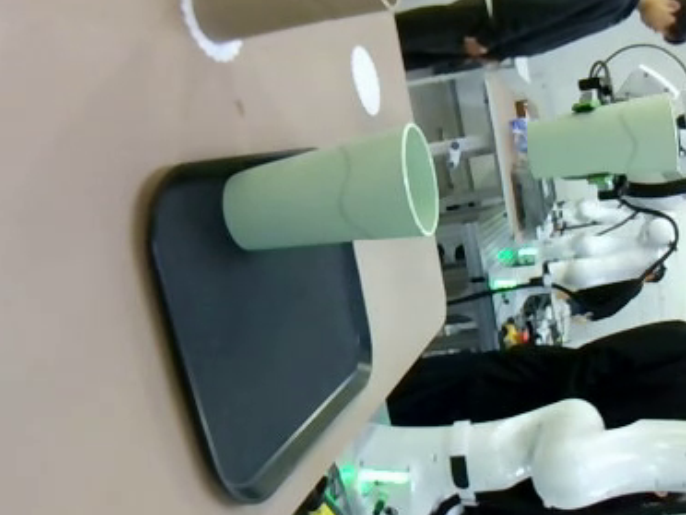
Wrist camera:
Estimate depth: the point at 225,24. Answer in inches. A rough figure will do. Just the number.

21

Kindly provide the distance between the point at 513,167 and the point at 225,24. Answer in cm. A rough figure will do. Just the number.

195

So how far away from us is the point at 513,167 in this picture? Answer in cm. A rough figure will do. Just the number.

235

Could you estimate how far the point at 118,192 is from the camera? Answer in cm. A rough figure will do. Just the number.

43

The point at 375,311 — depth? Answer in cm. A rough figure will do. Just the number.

83

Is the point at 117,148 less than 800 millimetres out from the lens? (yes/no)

Yes

